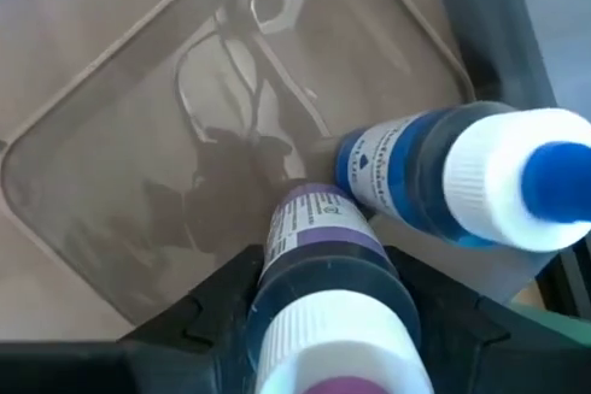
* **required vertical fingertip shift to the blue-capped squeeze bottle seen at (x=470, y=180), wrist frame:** up by 3 cm
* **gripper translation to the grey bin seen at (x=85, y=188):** left by 9 cm, up by 0 cm, forward by 5 cm
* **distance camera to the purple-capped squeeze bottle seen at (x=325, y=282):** 7 cm
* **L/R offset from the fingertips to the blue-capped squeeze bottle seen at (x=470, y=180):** right by 2 cm
